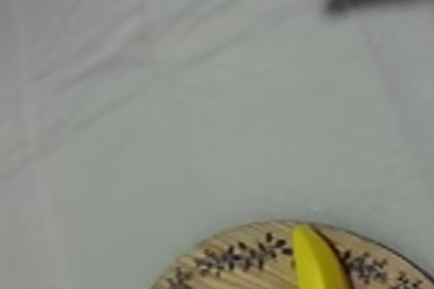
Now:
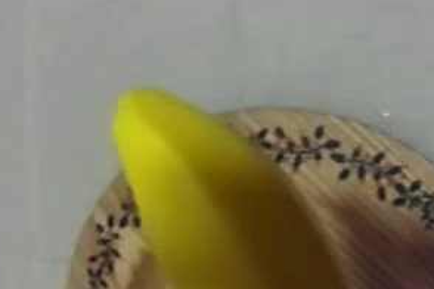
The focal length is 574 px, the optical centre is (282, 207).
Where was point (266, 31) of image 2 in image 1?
[216, 172]
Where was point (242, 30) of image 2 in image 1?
[199, 176]
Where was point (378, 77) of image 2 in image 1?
[302, 183]
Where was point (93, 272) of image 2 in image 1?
out of view
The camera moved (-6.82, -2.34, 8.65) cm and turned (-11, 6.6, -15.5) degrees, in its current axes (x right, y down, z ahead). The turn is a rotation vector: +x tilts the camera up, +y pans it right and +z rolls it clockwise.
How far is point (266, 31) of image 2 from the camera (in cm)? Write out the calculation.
Same point in image 1: (216, 172)
Lens distortion: too large to triangulate
Estimated depth ≈ 31.6 cm
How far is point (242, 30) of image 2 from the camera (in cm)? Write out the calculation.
Same point in image 1: (199, 176)
Lens distortion: too large to triangulate
Estimated depth ≈ 32.0 cm
